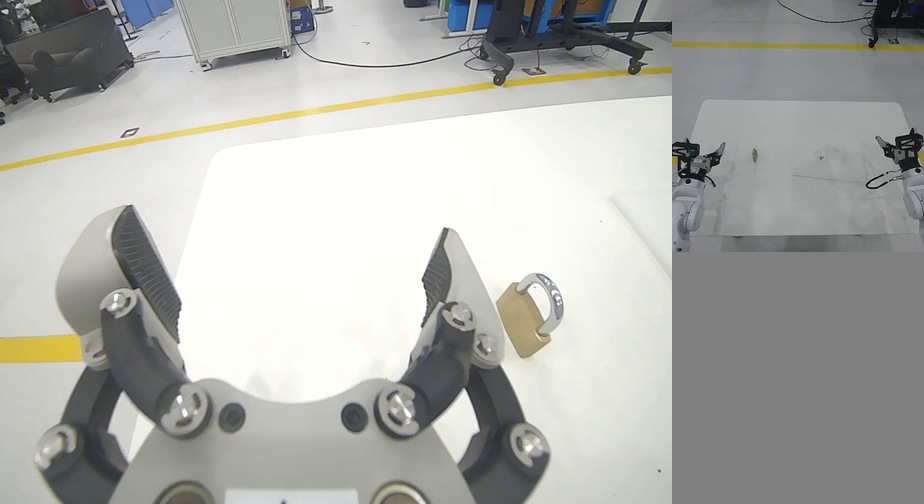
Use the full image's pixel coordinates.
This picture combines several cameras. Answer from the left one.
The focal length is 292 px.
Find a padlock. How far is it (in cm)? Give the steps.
Pixel: (525, 321)
Opposite edges: (517, 282), (548, 342)
Apparent size = sqrt((548 - 517)^2 + (342 - 282)^2) = 68 px
True size ≈ 4.3 cm
Distance from the camera = focal length * true size / apparent size = 292 * 4.3 / 68 = 18.5 cm
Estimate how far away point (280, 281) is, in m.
0.283
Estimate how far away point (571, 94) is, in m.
1.636
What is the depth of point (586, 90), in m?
1.642
